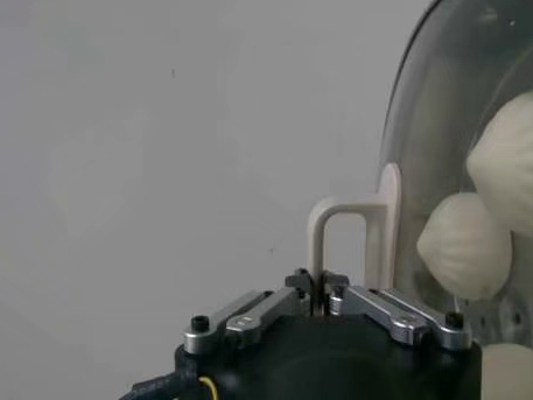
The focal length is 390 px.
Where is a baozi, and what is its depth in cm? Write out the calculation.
Pixel: (463, 244)
Endpoints: (434, 211), (500, 287)
Size in the image = √((500 − 434)² + (287 − 211)²) = 101 px
Physical size ≈ 6.8 cm
Depth = focal length × physical size ÷ size in the image = 390 × 6.8 ÷ 101 = 26.3 cm
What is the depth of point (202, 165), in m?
0.51
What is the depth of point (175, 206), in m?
0.52
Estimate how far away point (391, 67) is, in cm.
50.4
